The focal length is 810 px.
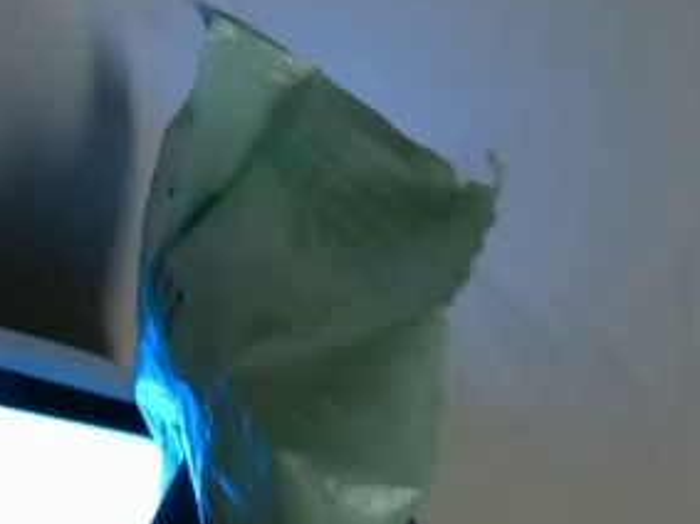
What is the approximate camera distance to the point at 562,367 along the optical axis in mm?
224

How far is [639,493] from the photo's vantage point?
277mm

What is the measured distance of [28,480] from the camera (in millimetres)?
140

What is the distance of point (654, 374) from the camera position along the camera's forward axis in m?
0.234

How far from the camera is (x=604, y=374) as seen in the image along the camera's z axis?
0.230 m

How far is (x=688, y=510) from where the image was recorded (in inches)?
11.49

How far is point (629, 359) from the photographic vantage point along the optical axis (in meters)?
0.227
